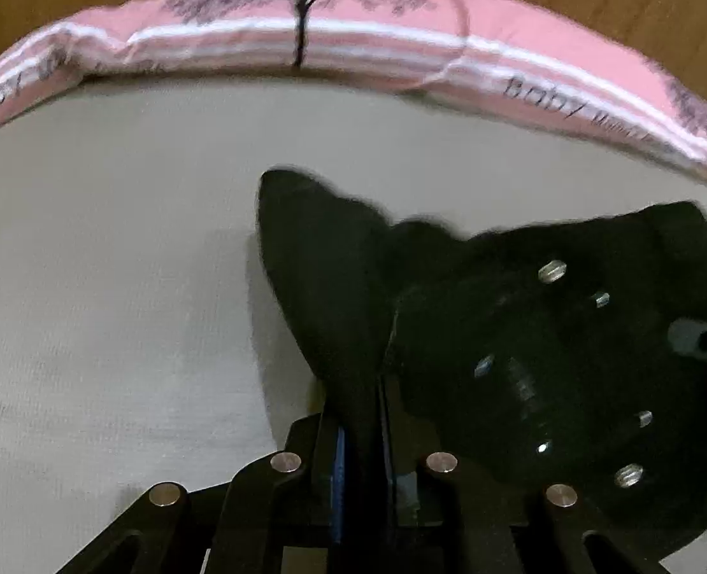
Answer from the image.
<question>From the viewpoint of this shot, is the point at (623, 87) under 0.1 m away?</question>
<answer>Nope.</answer>
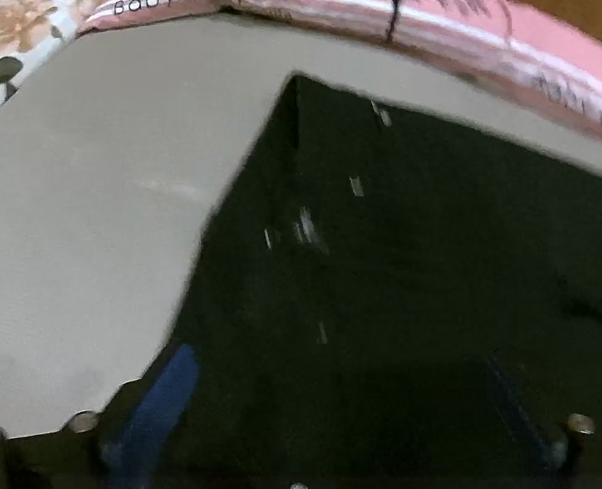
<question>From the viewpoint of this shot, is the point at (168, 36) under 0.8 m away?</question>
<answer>Yep.</answer>
